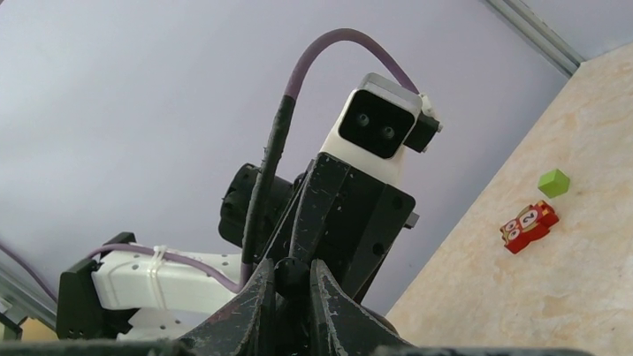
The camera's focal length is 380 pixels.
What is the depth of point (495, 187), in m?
0.683
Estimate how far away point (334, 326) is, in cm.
8.3
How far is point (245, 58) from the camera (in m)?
0.734
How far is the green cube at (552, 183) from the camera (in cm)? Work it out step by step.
True size ≈ 3.8 cm
Opposite edges: (540, 189), (568, 177)
Size in pixels = √((568 − 540)² + (189 − 177)²) = 30 px
Distance = focal length × true size / size in pixels = 380 × 3.8 / 30 = 48.1 cm
